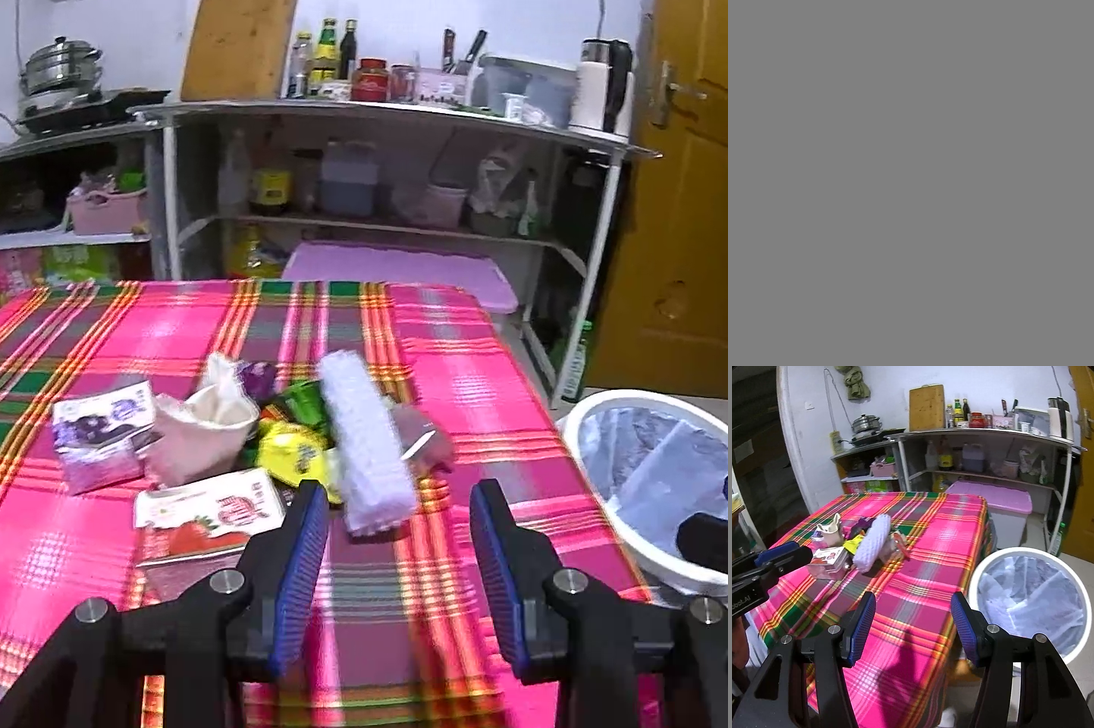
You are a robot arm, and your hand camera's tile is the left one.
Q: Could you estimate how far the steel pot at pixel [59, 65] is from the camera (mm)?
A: ~988 mm
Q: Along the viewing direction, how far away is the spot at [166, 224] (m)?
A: ~0.994 m
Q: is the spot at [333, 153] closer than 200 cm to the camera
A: Yes
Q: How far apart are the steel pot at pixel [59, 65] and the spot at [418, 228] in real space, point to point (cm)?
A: ~126.3 cm
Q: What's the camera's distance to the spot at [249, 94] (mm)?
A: ~1146 mm
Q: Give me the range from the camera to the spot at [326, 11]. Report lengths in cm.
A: ~108.4 cm
